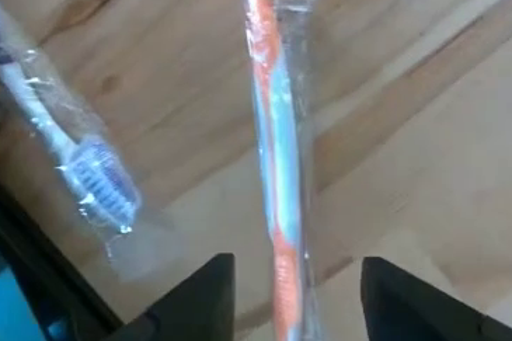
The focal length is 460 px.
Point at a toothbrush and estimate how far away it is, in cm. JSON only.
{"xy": [274, 103], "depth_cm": 14.4}
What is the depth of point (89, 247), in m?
0.159
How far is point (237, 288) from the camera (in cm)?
16.6
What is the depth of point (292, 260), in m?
0.156
